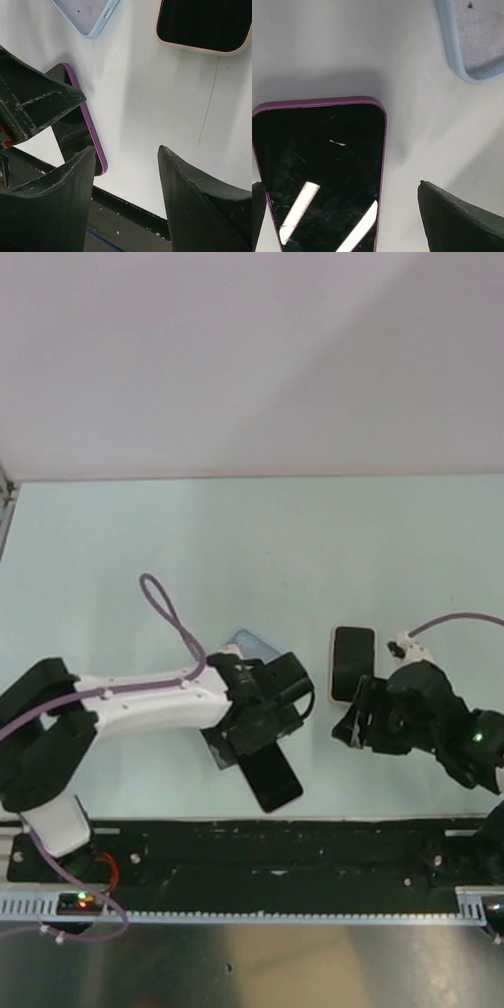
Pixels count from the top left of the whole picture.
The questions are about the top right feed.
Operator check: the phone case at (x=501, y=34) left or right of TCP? right
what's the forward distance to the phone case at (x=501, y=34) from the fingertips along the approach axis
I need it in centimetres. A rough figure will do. 4 centimetres
